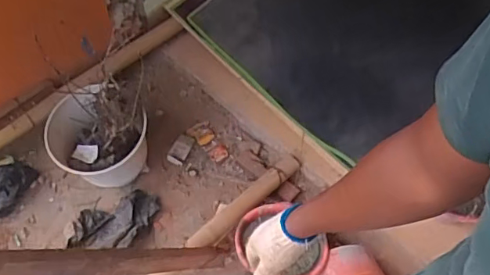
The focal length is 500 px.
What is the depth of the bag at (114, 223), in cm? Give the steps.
Endpoints: (66, 243), (161, 207)
Real span ≈ 31.9 cm
Span in pixels = sqrt((161 - 66)^2 + (243 - 207)^2) = 102 px
Depth = focal length * real span / span in pixels = 500 * 31.9 / 102 = 156.4 cm
